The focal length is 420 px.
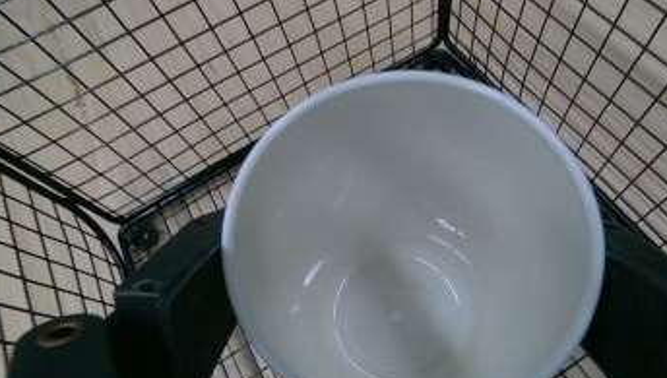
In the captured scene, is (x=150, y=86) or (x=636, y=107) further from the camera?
(x=150, y=86)

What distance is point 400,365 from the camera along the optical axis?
12.3 centimetres

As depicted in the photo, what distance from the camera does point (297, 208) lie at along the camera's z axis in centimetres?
9.2

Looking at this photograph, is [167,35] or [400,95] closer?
[400,95]

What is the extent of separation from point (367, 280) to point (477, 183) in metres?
0.05

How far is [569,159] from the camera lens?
0.237ft

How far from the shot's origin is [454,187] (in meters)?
0.10

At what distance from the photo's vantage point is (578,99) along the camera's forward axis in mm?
211

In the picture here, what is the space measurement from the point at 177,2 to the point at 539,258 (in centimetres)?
30.6

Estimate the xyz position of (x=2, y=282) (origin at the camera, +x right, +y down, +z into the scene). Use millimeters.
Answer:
(-171, 48, 225)

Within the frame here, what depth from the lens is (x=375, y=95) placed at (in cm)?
8.2

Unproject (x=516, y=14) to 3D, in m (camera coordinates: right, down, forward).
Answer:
(0.109, -0.104, 0.247)

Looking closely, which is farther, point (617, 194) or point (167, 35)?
point (167, 35)

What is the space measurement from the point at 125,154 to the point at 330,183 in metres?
0.20

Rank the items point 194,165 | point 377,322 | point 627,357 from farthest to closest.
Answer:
point 194,165 > point 377,322 > point 627,357

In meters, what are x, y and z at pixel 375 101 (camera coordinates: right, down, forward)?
(0.008, -0.017, 0.083)

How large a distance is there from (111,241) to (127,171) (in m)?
0.05

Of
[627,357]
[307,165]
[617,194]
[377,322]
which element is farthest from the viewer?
[617,194]

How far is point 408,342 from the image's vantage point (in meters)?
0.13

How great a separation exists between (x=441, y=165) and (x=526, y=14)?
20.2cm

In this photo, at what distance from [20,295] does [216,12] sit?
20.6cm

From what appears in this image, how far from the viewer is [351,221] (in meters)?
0.11

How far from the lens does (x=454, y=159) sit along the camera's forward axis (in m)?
0.09
